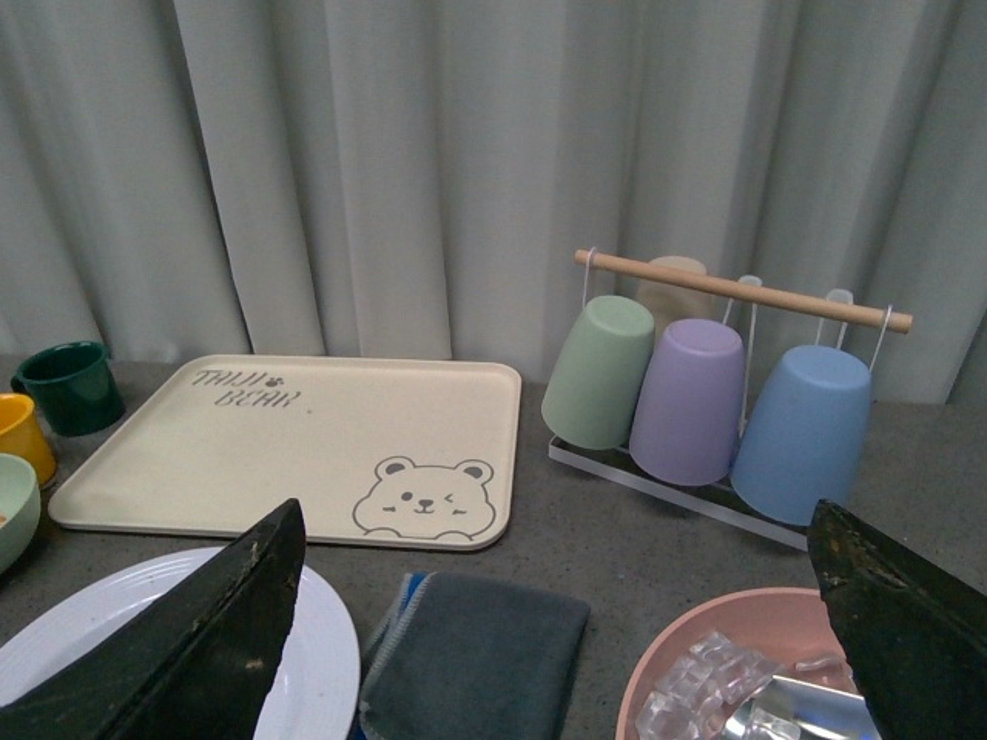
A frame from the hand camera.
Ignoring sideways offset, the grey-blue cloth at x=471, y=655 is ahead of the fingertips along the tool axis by 6.3 inches.
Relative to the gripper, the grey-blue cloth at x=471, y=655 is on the left.
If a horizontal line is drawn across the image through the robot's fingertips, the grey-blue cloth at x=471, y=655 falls below it.
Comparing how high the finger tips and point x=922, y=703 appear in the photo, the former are higher.
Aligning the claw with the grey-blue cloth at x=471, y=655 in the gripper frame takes 0.9 inches left and 10.3 inches down.
